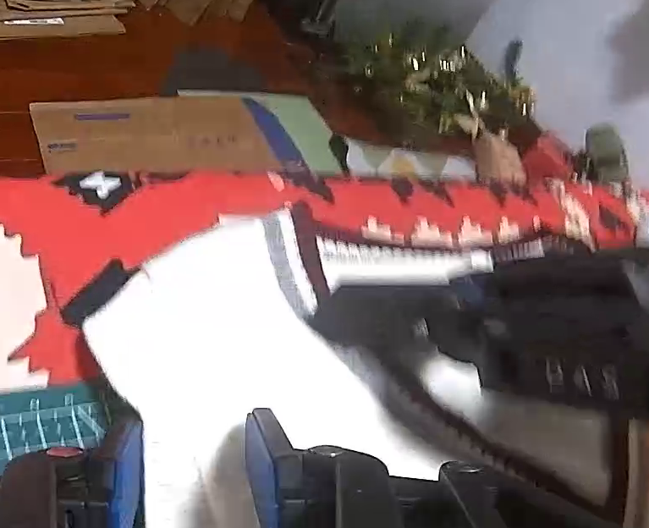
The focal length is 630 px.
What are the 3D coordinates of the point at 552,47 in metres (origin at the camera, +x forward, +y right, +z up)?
(1.627, 0.662, 0.598)

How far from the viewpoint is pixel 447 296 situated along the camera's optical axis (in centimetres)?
20.2

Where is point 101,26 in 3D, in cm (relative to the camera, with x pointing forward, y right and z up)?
(119.7, -45.1, 50.5)

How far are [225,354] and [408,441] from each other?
2.57 inches

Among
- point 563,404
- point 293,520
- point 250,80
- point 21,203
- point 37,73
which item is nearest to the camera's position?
point 293,520

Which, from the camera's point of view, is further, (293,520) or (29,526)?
(293,520)

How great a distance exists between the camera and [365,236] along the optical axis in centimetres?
28.0

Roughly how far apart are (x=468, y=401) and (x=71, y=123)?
36.61 inches

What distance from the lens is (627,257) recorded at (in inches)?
8.55

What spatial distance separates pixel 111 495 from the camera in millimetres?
98

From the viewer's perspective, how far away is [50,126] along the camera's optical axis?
3.105ft

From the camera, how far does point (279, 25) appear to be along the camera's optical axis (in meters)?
1.540

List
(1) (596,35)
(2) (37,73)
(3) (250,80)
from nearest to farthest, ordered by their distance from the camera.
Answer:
(2) (37,73), (3) (250,80), (1) (596,35)

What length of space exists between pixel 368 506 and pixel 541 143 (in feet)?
4.933

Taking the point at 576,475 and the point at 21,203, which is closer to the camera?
the point at 21,203

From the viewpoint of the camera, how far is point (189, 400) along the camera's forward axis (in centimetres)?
17.4

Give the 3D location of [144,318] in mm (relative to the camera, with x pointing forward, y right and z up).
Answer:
(187, -55, -17)

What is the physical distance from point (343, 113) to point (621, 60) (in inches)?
30.94

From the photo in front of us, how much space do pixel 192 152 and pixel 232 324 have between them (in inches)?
34.67

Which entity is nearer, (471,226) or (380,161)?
(471,226)

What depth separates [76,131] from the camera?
96.1 cm

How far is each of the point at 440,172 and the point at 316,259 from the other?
1160mm

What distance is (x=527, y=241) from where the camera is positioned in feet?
1.130
